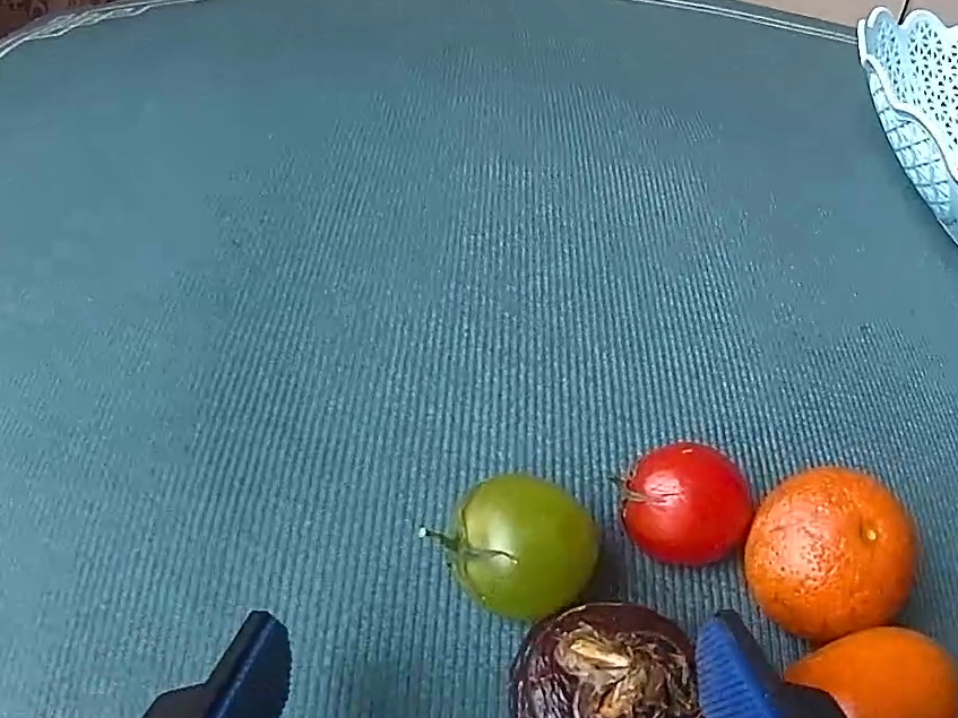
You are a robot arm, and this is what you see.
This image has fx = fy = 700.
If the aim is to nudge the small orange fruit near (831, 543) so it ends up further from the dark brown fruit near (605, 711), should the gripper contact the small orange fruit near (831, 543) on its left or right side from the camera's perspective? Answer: left
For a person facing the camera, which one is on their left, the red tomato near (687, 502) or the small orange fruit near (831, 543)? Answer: the small orange fruit
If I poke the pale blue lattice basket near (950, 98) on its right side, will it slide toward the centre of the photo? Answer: yes
